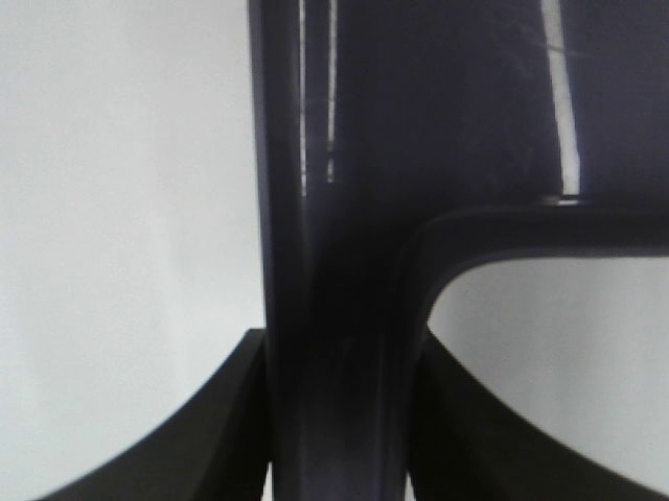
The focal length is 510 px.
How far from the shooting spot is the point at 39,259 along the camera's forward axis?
19.7 cm

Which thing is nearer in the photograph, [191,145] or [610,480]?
[610,480]

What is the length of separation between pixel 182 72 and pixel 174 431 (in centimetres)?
12.8

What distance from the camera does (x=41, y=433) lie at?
0.222m

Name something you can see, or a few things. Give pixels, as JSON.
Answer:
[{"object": "dustpan handle", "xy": [335, 314]}]

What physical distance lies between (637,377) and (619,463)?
1.51 inches

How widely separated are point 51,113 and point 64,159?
1.6 cm

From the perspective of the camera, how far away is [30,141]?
0.601 feet

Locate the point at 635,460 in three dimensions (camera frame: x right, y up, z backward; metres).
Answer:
(0.116, -0.090, -0.200)

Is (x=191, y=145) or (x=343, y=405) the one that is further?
(x=191, y=145)

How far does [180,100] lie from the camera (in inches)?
6.86

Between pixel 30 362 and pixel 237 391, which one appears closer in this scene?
pixel 237 391

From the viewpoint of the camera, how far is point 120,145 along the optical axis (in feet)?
0.593

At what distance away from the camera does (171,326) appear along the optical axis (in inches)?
7.89

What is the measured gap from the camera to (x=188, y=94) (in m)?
0.174

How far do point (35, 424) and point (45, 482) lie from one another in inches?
1.22

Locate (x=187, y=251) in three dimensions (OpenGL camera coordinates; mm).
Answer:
(-54, -9, -191)

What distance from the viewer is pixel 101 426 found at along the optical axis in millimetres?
217
